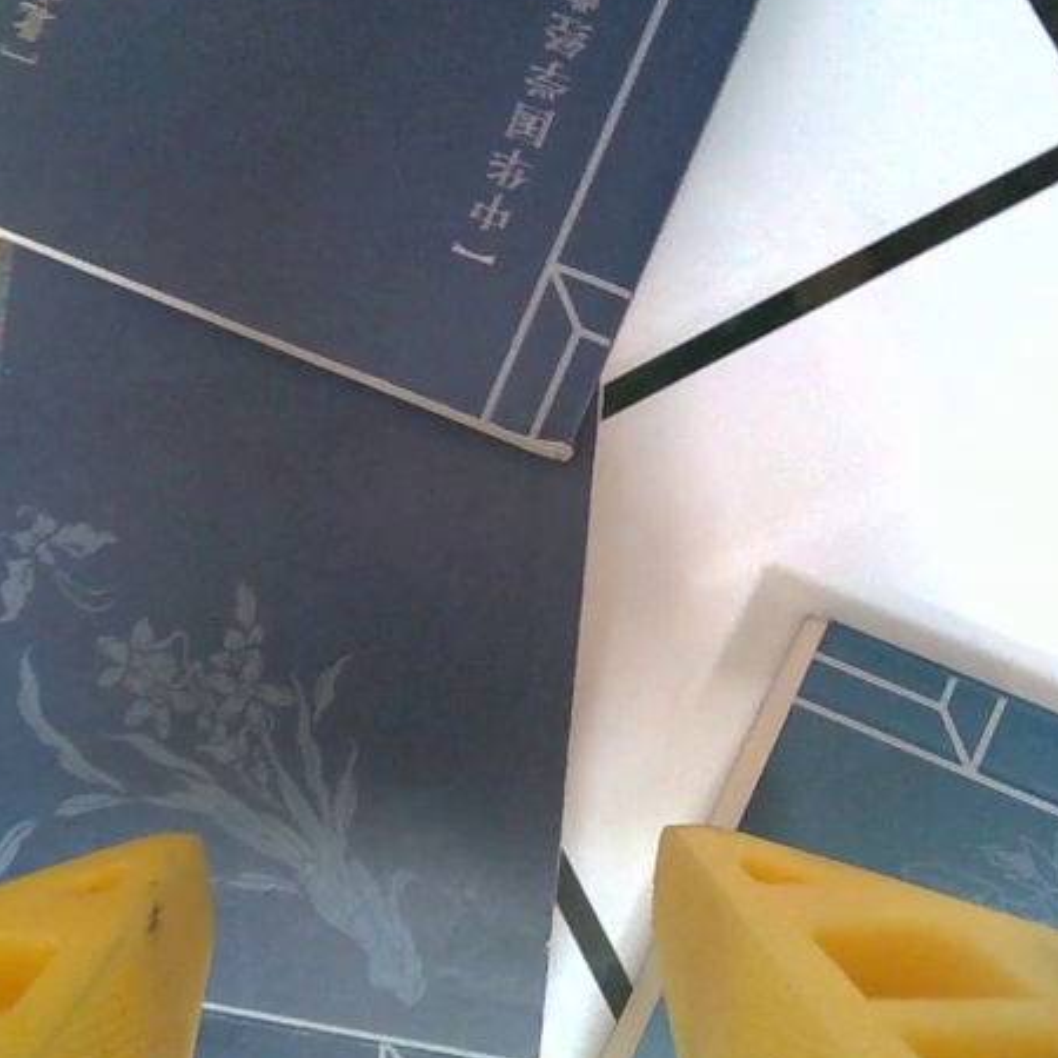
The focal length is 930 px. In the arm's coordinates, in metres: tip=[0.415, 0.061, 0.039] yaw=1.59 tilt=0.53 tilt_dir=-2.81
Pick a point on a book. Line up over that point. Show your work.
Book: pixel (393, 172)
Spot straight below the gripper: (460, 822)
Gap right in the image: about -0.006 m
Gap up in the image: about 0.080 m
Image right, in the arm's axes = (cos(yaw), sin(yaw)) = (cos(1.59), sin(1.59)) = (-0.019, 1.000)
Image up, in the arm's axes = (-sin(yaw), cos(yaw)) = (-1.000, -0.019)
Move = gap right * image right + gap up * image up = -0.006 * (-0.019, 1.000) + 0.080 * (-1.000, -0.019) = (-0.080, -0.008) m
New position = tip + move = (0.415, 0.061) + (-0.080, -0.008) = (0.335, 0.053) m
Distance to move = sqrt((-0.080)^2 + (-0.008)^2) = 0.080 m
Lined up already (within 0.02 m)? 0.080 >= 0.02, so no
